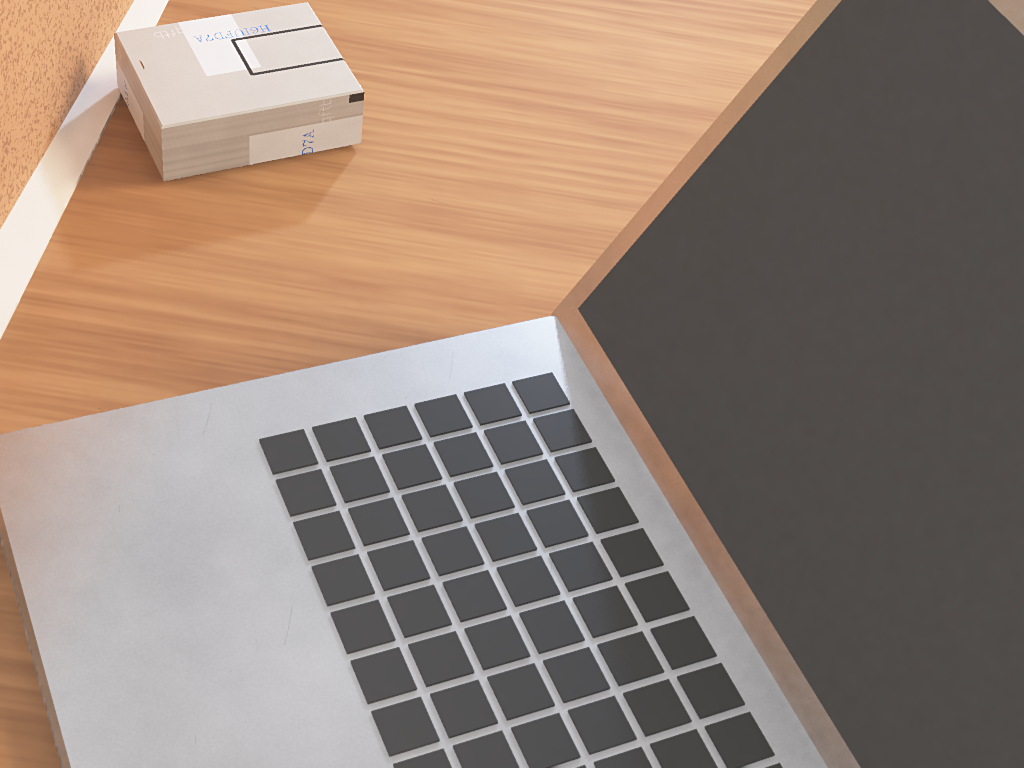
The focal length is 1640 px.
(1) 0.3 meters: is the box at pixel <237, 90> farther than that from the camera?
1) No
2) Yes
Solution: 2)
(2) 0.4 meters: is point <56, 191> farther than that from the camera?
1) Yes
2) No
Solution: 1)
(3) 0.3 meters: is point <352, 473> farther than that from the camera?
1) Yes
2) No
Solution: 1)
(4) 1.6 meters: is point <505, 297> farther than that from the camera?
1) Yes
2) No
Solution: 2)
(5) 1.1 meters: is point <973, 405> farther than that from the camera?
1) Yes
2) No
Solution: 2)
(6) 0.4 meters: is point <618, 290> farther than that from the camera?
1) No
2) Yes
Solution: 2)
